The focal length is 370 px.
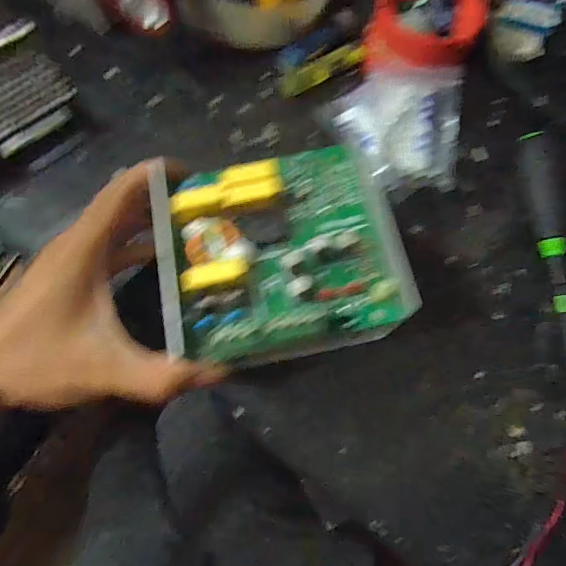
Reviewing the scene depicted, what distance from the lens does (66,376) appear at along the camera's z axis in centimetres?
16.7

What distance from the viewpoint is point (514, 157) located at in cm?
29.2

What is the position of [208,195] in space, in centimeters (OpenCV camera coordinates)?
(-3.8, -4.5, 19.1)

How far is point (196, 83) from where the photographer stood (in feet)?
1.022

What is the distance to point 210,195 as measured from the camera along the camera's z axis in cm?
19.1

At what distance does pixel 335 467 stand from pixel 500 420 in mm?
112

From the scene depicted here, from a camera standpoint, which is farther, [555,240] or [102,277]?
[555,240]

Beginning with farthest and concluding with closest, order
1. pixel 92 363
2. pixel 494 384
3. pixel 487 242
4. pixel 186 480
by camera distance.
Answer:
pixel 186 480, pixel 487 242, pixel 494 384, pixel 92 363

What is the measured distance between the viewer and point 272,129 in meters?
0.297

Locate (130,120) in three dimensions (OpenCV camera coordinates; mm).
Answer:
(-121, -129, 295)

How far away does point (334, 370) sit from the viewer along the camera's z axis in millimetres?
247

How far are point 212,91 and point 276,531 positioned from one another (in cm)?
39.4

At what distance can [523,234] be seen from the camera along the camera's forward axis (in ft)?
0.895

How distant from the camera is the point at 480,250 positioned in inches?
10.76

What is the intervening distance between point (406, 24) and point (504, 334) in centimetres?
24.5

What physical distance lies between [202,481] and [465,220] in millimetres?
326

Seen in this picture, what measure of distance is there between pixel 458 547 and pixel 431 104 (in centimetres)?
30.0

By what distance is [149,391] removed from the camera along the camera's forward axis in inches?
6.80

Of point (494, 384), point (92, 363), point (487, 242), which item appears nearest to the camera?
point (92, 363)

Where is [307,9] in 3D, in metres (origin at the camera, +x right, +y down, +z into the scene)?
(0.020, -0.231, 0.315)

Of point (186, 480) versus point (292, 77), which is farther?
point (186, 480)

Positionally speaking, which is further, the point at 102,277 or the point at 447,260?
the point at 447,260

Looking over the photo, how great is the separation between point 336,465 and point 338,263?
132 millimetres
